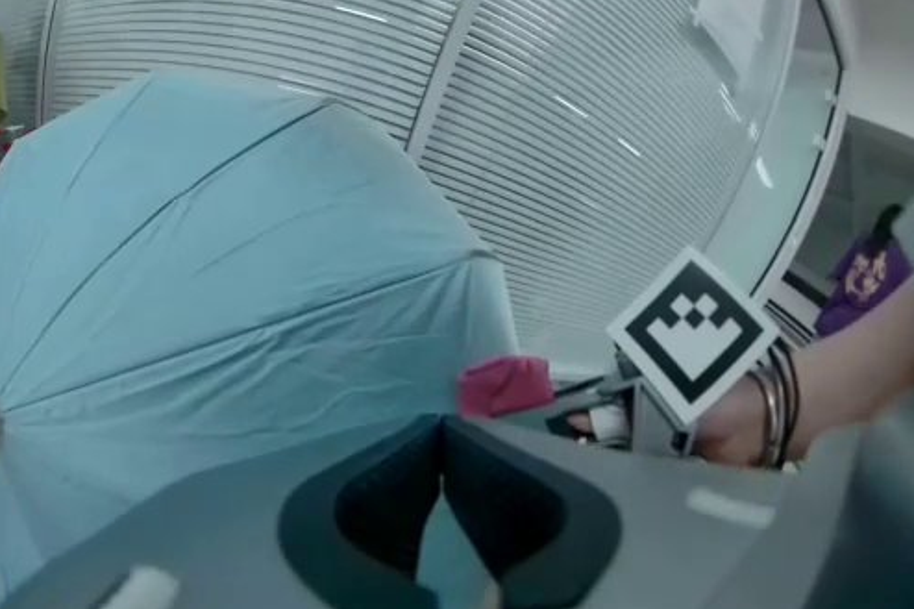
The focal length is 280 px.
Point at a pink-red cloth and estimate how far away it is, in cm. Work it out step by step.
Location: (509, 384)
Endpoints: (458, 395), (549, 377)
Size in pixels = sqrt((549 - 458)**2 + (395 - 377)**2) = 93 px
Physical size ~ 7.3 cm
Distance from the camera = focal length * physical size / size in pixels = 280 * 7.3 / 93 = 22.0 cm
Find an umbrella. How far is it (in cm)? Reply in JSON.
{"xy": [200, 273], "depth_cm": 14.3}
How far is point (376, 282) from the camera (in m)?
0.202
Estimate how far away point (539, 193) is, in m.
0.699
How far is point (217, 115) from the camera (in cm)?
19.9
